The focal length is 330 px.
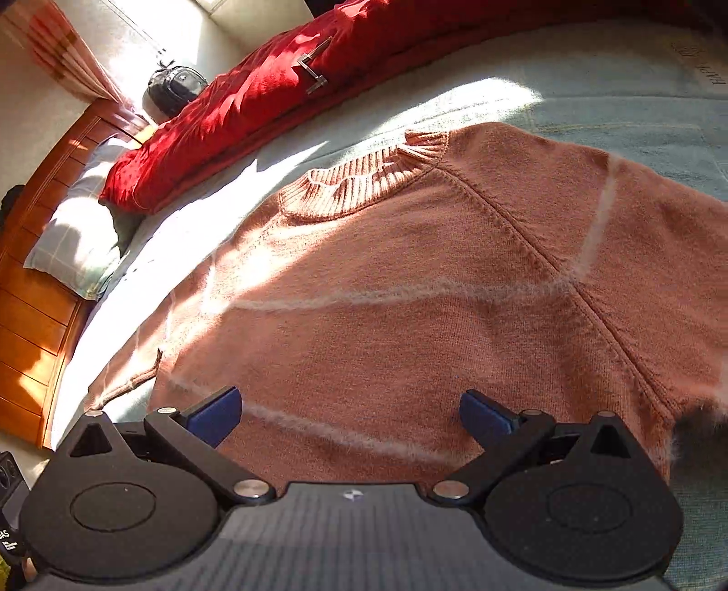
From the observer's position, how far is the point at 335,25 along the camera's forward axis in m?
0.49

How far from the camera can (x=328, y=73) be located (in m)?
0.45

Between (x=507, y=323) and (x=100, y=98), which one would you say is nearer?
(x=507, y=323)

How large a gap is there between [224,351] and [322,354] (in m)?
0.12

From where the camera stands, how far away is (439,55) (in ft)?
1.18

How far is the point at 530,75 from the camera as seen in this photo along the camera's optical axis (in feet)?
0.80

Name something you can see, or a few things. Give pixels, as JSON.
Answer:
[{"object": "pale label", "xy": [710, 68]}, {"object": "blue-green bedsheet", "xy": [637, 105]}]

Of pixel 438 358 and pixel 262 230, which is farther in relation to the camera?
pixel 262 230

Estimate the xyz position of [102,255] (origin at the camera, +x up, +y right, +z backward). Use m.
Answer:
(0.210, -0.922, -0.988)

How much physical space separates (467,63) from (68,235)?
131.2 centimetres

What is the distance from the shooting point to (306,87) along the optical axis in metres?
0.47

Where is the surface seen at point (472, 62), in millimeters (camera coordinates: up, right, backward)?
(307, 146, -312)

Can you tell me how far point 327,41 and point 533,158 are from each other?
488mm

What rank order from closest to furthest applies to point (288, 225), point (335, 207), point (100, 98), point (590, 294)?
1. point (590, 294)
2. point (335, 207)
3. point (288, 225)
4. point (100, 98)

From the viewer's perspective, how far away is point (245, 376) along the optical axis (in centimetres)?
25.5

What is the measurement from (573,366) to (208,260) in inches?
17.30

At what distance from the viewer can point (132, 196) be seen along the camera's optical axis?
0.94 m

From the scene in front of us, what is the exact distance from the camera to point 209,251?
1.536ft
